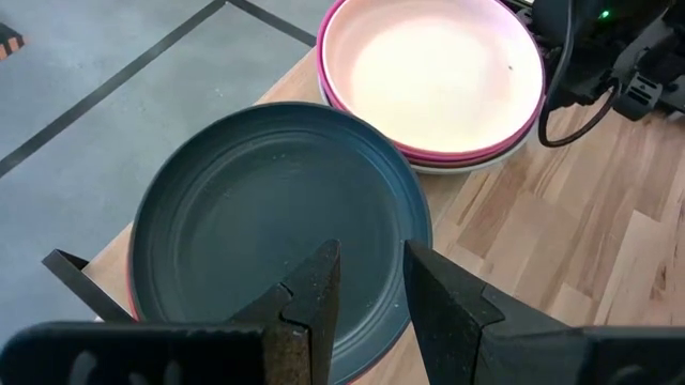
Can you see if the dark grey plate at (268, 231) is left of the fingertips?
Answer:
Yes
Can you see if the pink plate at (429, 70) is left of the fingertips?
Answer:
No
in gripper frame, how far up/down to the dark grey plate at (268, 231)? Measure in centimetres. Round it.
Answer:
Down by 5cm
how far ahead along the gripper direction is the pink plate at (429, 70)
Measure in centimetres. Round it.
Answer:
About 24cm
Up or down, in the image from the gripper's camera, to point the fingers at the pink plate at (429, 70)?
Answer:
Up
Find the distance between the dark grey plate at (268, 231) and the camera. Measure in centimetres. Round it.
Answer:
About 25cm
